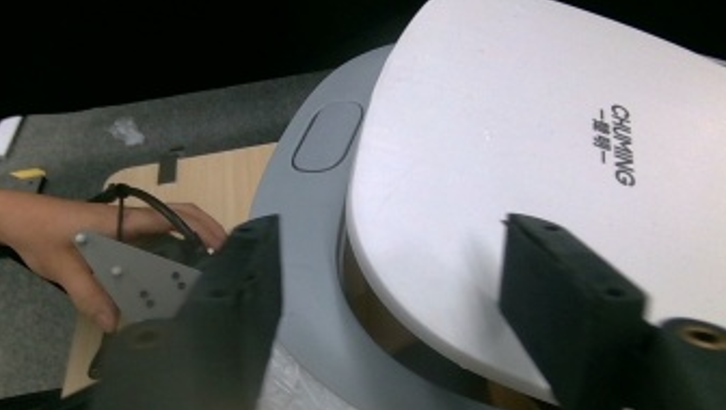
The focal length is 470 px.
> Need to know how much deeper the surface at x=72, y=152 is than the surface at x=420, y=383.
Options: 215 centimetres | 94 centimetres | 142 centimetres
142 centimetres
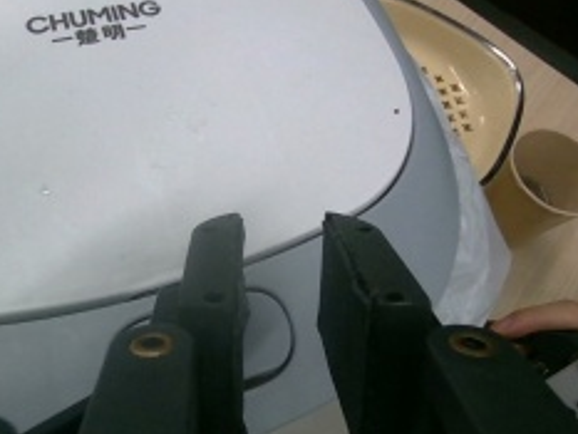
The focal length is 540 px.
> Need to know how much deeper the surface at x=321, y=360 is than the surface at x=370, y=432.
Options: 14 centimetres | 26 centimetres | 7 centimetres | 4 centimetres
4 centimetres
